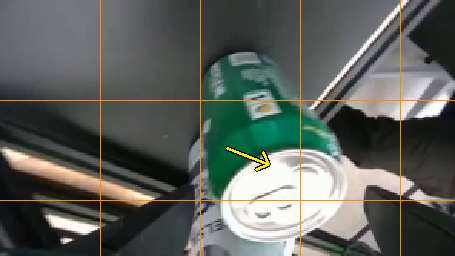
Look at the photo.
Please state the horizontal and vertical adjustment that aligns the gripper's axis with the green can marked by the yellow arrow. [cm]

0.5 centimeters left, 1.4 centimeters up

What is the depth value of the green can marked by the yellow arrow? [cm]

Around 10.4 centimeters

